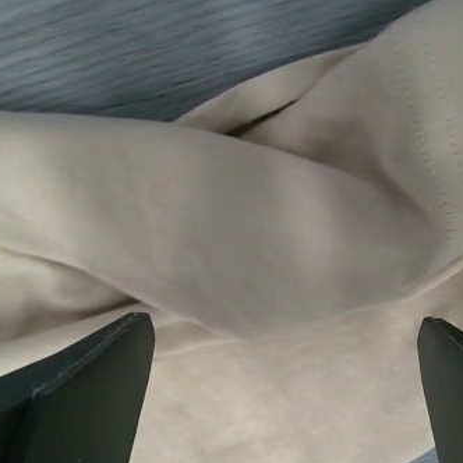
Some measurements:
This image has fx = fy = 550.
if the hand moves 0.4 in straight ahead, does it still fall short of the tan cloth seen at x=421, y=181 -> Yes
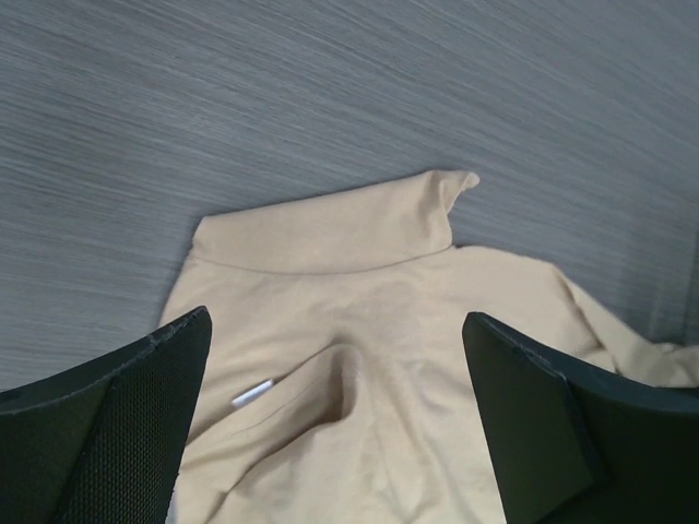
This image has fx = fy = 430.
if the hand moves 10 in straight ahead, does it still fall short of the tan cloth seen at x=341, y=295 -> No
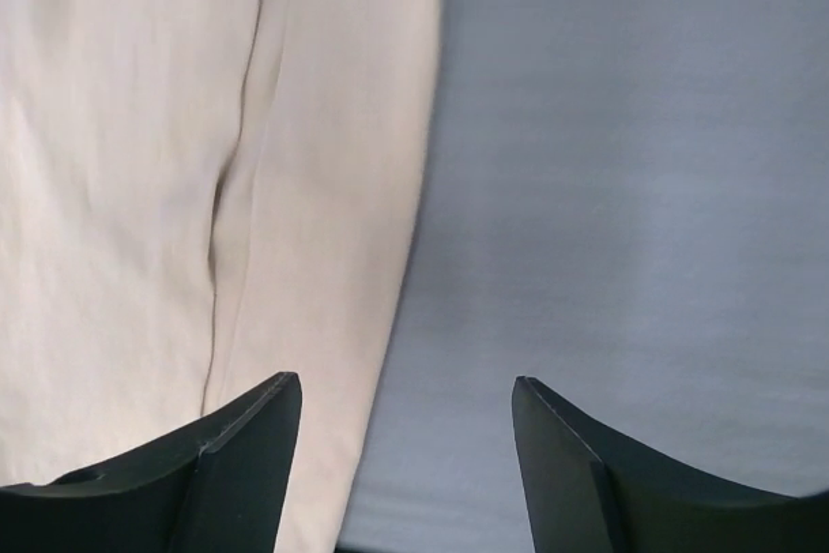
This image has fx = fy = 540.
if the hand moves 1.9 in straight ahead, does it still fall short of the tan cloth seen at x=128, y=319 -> Yes
